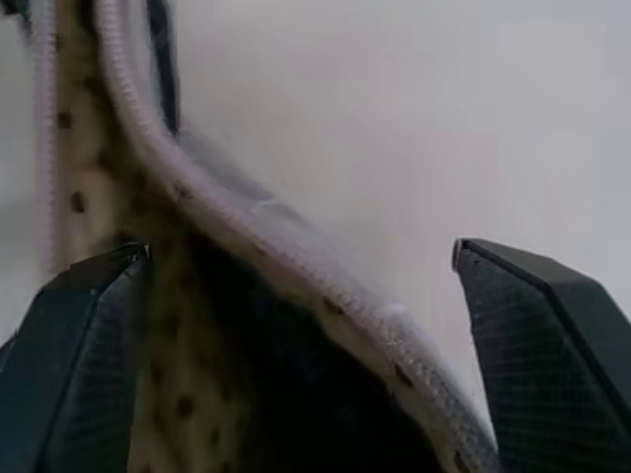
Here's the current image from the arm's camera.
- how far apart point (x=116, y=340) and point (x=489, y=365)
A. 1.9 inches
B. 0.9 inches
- A.
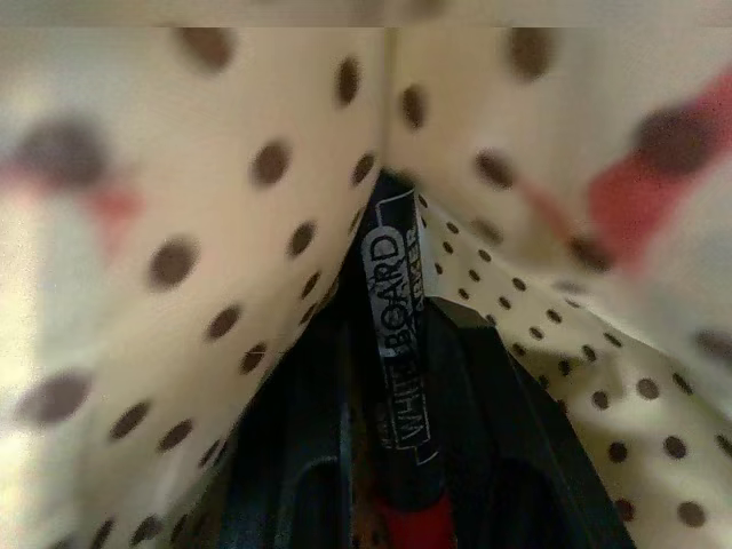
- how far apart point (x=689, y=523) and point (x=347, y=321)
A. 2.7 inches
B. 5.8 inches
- A.
